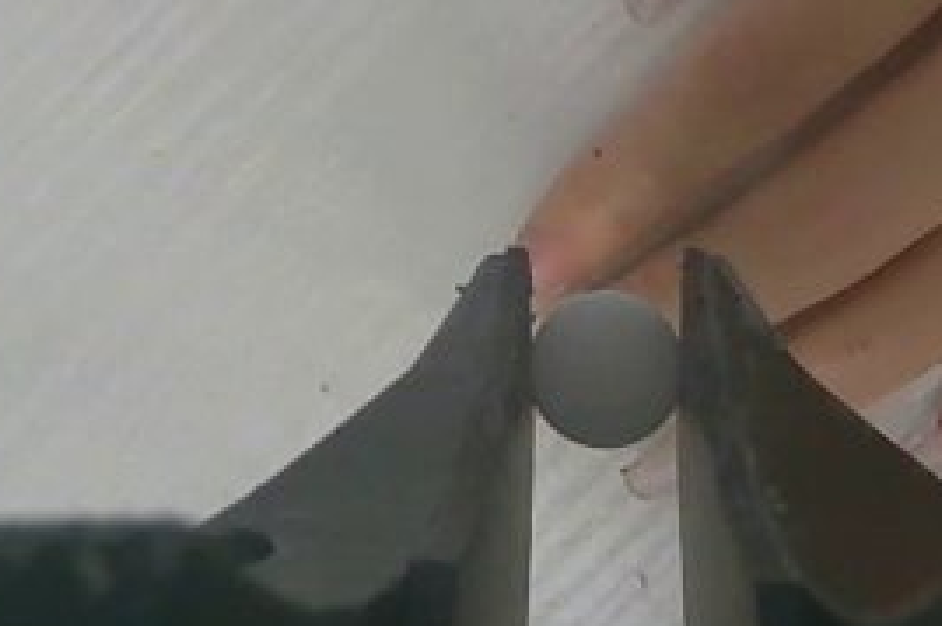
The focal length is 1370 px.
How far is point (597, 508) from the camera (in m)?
0.195
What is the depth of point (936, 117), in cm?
16.0
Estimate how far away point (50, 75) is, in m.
0.201
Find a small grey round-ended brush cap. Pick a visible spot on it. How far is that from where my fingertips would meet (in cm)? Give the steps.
Where the fingertips would meet: at (611, 291), depth ≈ 14.9 cm
Small grey round-ended brush cap: at (607, 358), depth ≈ 13.2 cm
Forward = object depth - fingertip depth = 13.2 - 14.9 = -1.7 cm
Right of the fingertips ≈ 0.0 cm
Down from the fingertips ≈ 0.5 cm
Distance = √(forward² + right² + down²) = √((-1.7)² + 0.0² + 0.5²) = 1.8 cm
